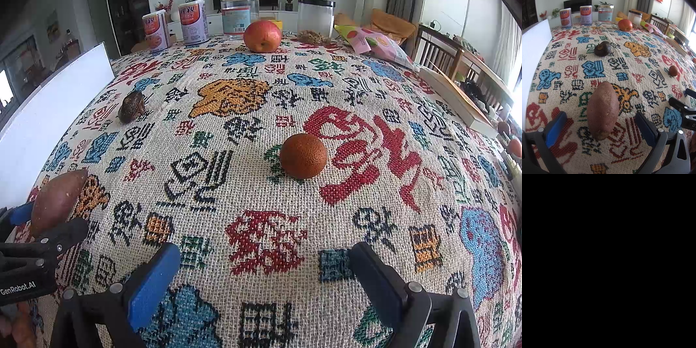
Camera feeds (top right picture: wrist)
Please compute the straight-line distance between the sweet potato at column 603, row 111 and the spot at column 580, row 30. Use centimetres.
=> About 35.4 cm, straight-line.
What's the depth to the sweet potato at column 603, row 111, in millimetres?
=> Maybe 84 mm.
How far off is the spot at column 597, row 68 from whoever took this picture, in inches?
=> 6.4 in or so.
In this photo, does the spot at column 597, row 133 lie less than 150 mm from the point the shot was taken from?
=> yes
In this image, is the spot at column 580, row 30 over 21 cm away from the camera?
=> yes
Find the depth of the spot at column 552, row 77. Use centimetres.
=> 13.8 cm.
